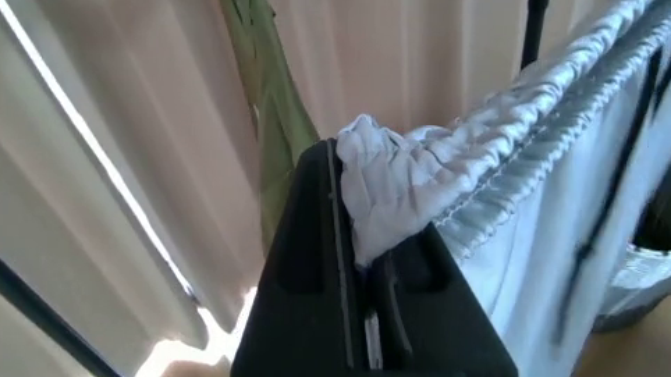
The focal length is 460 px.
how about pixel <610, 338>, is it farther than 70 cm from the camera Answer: yep
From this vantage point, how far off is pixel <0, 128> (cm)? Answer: 53.8 cm
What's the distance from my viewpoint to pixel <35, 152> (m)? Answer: 0.572 m
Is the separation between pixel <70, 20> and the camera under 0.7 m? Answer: yep
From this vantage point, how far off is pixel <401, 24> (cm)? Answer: 76.8 cm
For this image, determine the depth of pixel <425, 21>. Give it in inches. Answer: 31.1 in
